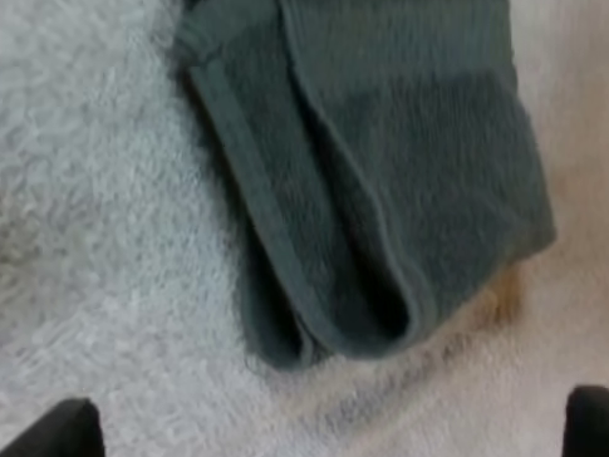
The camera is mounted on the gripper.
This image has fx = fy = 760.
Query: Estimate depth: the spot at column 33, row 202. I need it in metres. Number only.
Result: 0.166
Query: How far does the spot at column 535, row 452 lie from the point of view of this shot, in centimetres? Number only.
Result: 36.9
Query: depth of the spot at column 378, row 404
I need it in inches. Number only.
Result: 10.5
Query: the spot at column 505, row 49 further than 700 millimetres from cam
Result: no
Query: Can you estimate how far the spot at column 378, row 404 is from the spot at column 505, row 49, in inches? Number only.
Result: 5.4
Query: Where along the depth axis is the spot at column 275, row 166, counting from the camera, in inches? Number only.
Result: 8.0
